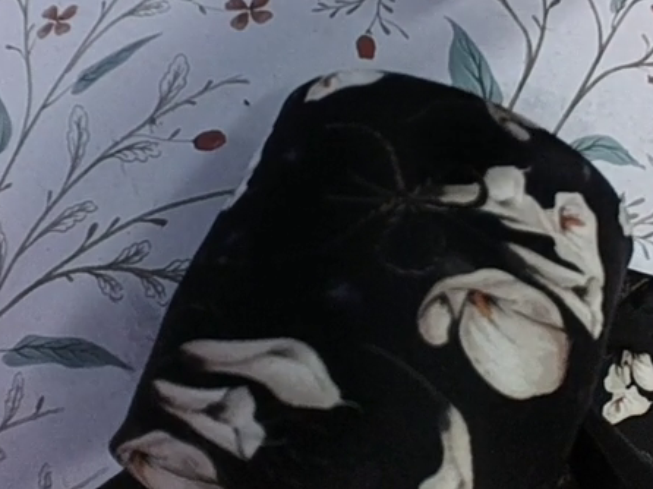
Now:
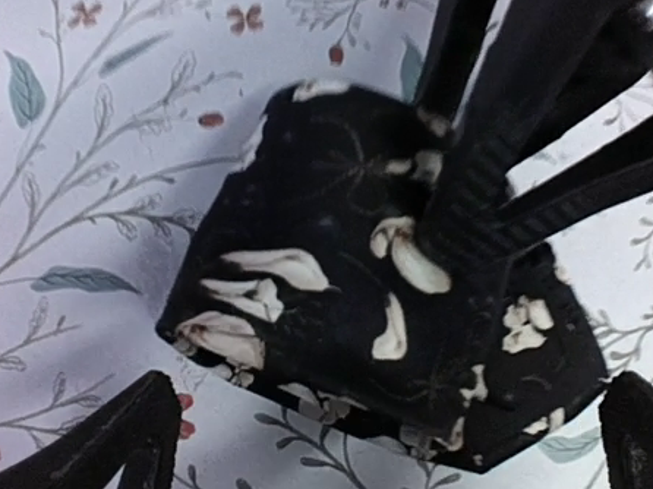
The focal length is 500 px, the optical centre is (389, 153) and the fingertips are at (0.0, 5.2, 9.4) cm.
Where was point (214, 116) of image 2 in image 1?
[213, 135]
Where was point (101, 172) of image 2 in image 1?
[77, 214]
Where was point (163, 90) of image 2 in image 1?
[149, 105]
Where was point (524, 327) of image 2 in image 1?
[628, 390]
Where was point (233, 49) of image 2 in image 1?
[235, 48]
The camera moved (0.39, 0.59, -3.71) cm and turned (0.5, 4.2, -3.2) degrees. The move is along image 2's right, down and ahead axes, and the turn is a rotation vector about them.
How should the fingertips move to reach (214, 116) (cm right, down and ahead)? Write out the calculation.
Same point in image 1: (213, 135)
Lens distortion: small
Without the rotation = (213, 135) rotated by (-0.5, -4.2, 3.2) degrees = (172, 128)
Parallax in x = 172 − 214 = -42 px
Pixels from centre = 172 − 389 = -217 px
Depth = (focal length × move right − pixels from centre × move ahead) ÷ parallax = (500 × 0.39 − (-217) × (-3.71)) ÷ (-42) = (195 − 805.07) ÷ (-42) = -610.07 ÷ (-42) = 14.5 cm
Right of the camera ≈ -5.3 cm
Down from the camera ≈ -1.1 cm
From the fingertips = (right, down, depth) − fingertips = (-5.3, -1.1, 14.5) − (0.0, 5.2, 9.4) = (-5.3, -6.3, 5.1) cm
Between the fingers? no
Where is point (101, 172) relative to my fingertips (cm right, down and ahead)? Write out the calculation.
Same point in image 1: (77, 214)
Lens distortion: significant, but it mostly cancels in the depth
Without the rotation = (77, 214) rotated by (-0.5, -4.2, 3.2) degrees = (20, 202)
Parallax in x = 20 − 101 = -81 px
Pixels from centre = 20 − 389 = -369 px
Depth = (focal length × move right − pixels from centre × move ahead) ÷ parallax = (500 × 0.39 − (-369) × (-3.71)) ÷ (-81) = (195 − 1368.99) ÷ (-81) = -1173.99 ÷ (-81) = 14.5 cm
Right of the camera ≈ -9.4 cm
Down from the camera ≈ 0.6 cm
From the fingertips = (right, down, depth) − fingertips = (-9.4, 0.6, 14.5) − (0.0, 5.2, 9.4) = (-9.4, -4.6, 5.1) cm
Between the fingers? no
